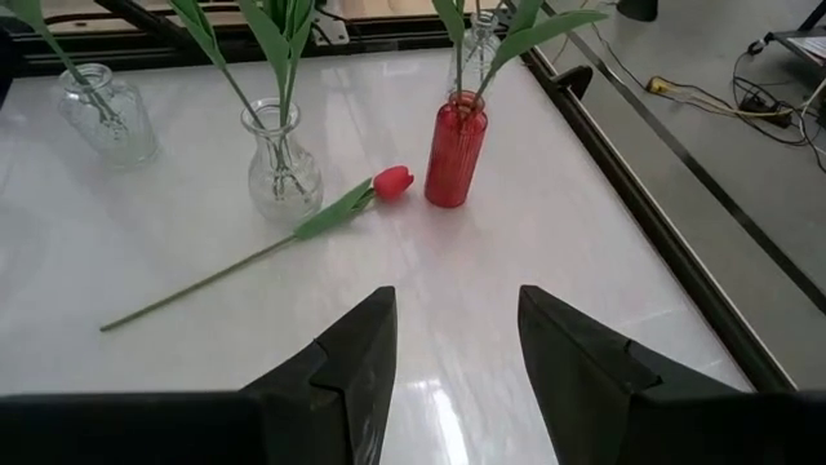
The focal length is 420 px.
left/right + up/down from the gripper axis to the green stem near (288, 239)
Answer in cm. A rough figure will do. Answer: The gripper should go 15 centimeters to the left and 11 centimeters down.
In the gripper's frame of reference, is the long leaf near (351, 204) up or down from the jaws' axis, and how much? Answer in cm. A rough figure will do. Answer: For the arm to point straight at the long leaf near (351, 204), its up/down shift in the gripper frame is 7 centimeters down.
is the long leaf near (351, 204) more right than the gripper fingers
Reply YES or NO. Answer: NO
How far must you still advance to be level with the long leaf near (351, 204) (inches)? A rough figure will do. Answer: The long leaf near (351, 204) is 14 inches ahead.
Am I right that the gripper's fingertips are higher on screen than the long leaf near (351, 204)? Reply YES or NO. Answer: NO.
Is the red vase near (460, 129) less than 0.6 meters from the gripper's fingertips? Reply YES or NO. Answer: YES
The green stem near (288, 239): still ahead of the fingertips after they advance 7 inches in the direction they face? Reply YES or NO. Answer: YES
